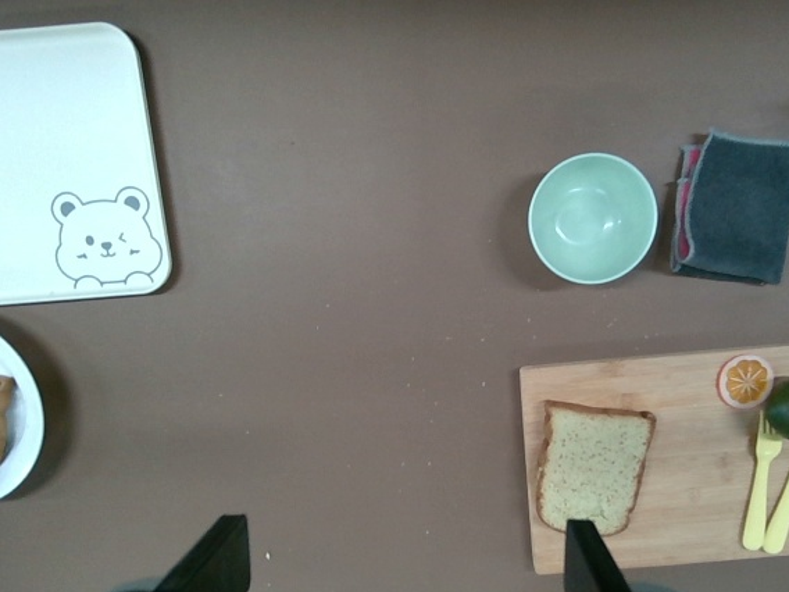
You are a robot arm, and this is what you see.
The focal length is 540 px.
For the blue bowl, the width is 4.7 inches.
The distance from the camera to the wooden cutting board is 23.1 inches.
